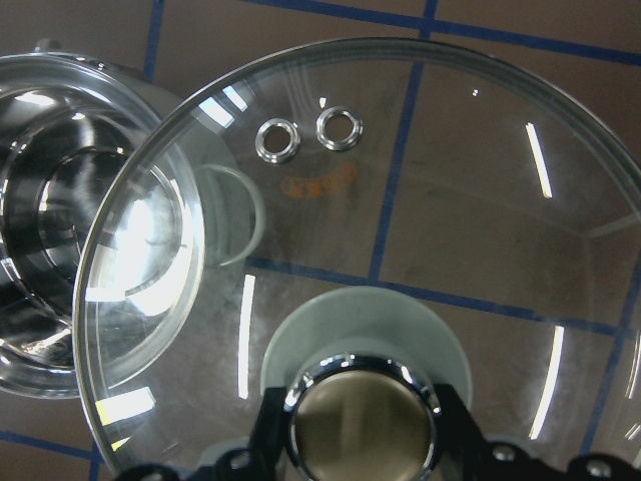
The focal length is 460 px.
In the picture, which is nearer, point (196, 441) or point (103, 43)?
point (196, 441)

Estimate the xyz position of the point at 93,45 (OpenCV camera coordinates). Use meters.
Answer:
(-0.220, -0.181, 0.436)

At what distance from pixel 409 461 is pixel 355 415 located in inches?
0.77

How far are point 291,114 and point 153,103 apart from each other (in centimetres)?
15.5

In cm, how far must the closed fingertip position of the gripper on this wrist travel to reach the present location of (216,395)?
10.5

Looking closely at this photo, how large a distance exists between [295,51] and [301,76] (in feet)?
0.036

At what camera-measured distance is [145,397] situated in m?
0.213

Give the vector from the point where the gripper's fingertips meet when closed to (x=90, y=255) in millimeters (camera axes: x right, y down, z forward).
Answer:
(-112, -53, 38)

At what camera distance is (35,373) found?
352 millimetres

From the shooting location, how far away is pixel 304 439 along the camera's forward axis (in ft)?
0.435

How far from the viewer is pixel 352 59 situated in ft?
0.621

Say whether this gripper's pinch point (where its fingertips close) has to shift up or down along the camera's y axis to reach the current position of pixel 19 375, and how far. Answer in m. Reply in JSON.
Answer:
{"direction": "down", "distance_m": 0.044}

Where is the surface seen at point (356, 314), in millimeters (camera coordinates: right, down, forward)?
(10, 25, 154)

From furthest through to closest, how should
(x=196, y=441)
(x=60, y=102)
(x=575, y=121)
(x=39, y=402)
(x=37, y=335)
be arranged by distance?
(x=39, y=402), (x=37, y=335), (x=60, y=102), (x=196, y=441), (x=575, y=121)

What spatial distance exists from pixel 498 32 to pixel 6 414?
2.037ft

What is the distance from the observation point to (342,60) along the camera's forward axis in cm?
18.9

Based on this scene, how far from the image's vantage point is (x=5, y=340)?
355mm

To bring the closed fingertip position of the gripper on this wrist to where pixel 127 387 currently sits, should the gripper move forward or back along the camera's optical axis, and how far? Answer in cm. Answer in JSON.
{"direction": "forward", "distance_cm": 4.9}

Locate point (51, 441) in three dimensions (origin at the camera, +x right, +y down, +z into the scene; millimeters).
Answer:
(-293, 217, 490)

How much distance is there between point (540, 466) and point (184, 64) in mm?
428

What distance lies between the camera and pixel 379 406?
0.429 feet

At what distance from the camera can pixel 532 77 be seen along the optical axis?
183 millimetres

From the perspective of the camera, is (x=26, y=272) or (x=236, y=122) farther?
(x=26, y=272)

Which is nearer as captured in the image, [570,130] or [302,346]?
[302,346]

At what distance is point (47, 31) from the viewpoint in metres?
0.438

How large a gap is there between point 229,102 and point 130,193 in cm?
5.7

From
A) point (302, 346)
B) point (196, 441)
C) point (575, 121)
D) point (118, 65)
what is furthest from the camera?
point (118, 65)
